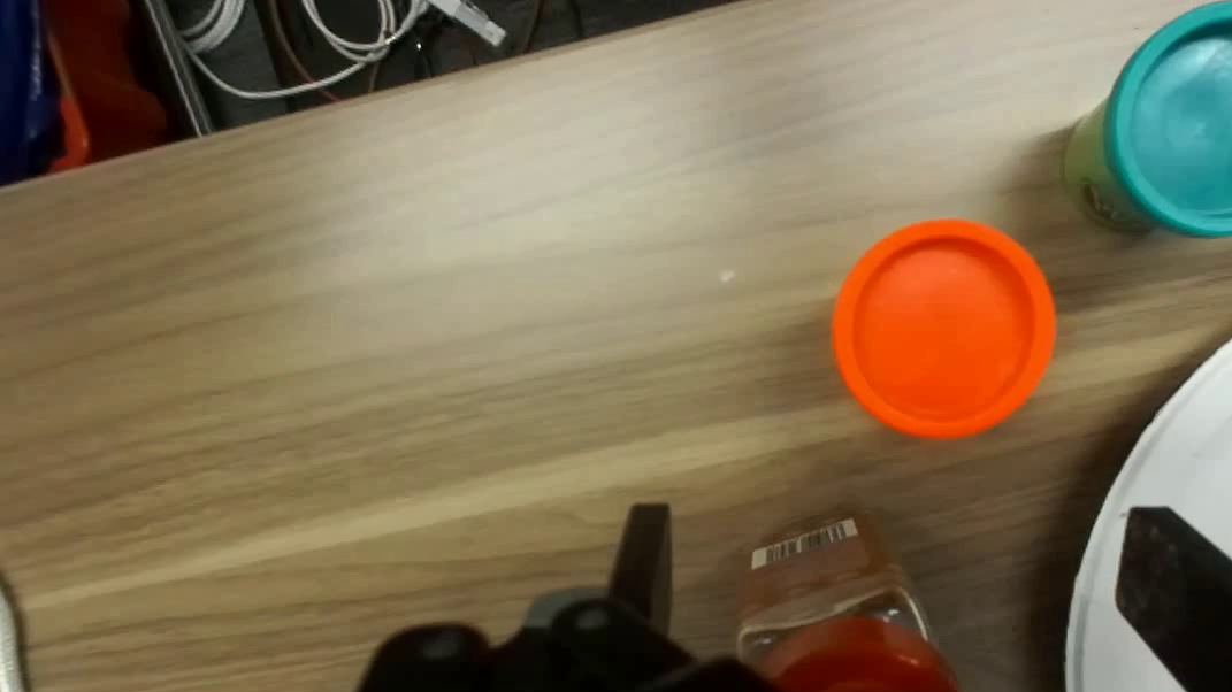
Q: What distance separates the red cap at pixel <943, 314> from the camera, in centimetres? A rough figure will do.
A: The depth of the red cap at pixel <943, 314> is 20 cm.
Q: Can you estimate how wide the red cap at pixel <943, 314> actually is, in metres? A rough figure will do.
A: The real-world width of the red cap at pixel <943, 314> is close to 0.05 m.
